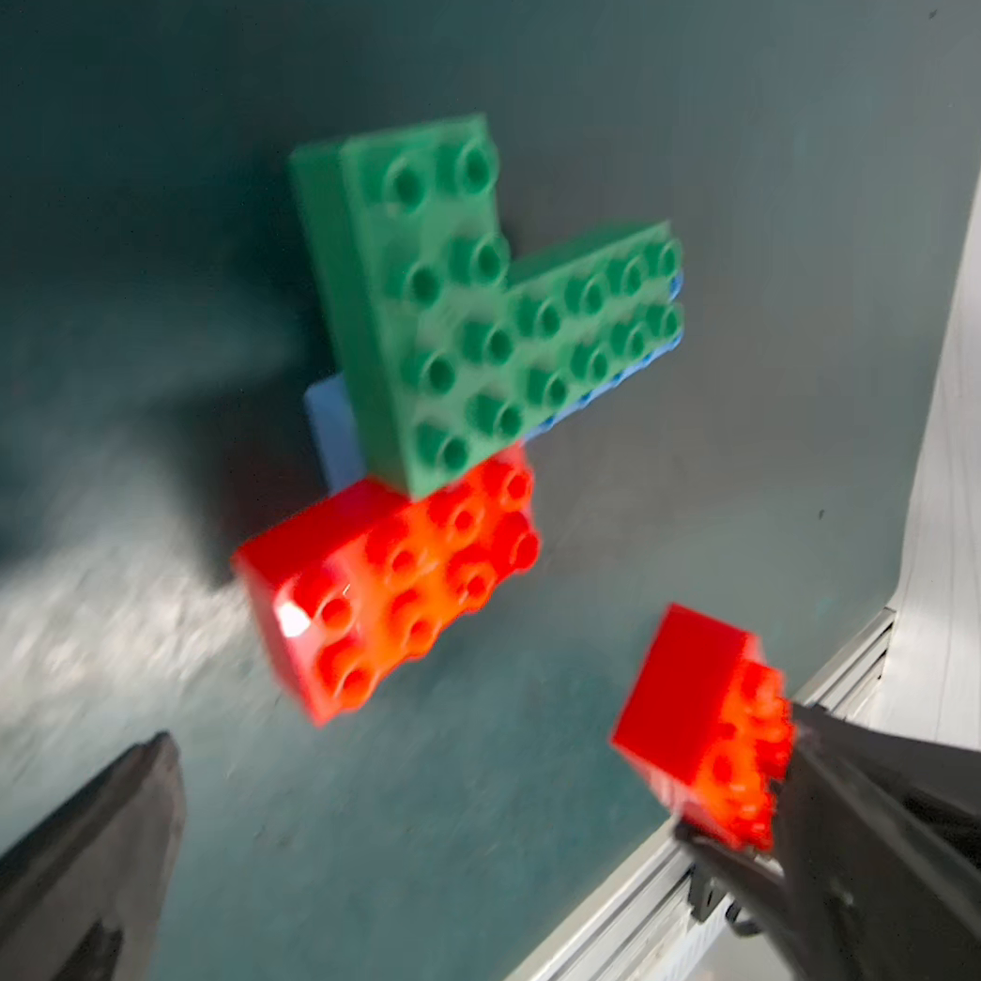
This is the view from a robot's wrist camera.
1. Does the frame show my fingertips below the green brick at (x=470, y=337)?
Yes.
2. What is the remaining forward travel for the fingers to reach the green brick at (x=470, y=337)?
5.3 cm.
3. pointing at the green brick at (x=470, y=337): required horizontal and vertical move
0.3 cm to the left, 4.9 cm up.
